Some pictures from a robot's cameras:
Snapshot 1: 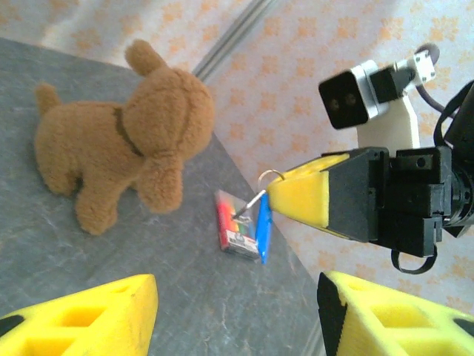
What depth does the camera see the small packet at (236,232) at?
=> 57.1 cm
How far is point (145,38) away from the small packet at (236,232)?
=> 46.7 cm
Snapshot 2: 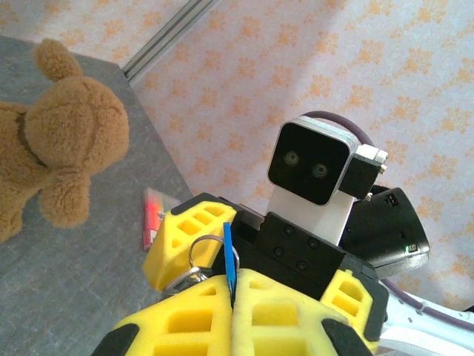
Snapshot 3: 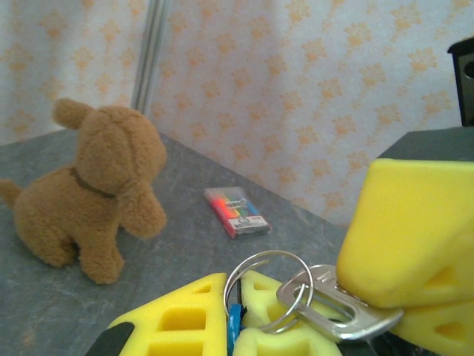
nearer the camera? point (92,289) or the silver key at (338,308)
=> the silver key at (338,308)
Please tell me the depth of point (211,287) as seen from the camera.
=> 8.1 cm
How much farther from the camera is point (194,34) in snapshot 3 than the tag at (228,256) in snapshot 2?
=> 65.8 cm
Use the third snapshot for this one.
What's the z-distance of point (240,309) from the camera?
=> 6.9 cm
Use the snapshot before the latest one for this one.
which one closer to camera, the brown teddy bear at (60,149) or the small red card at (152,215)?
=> the brown teddy bear
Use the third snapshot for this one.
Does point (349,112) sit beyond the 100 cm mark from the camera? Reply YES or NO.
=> NO
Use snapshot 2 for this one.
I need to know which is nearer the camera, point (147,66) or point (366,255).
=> point (366,255)
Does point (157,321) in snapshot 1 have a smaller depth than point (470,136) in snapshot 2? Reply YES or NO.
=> YES
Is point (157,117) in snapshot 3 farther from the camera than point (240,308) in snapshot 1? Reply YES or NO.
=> YES
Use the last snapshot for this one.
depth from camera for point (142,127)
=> 35.4 cm
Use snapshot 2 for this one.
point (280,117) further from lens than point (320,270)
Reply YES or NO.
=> YES
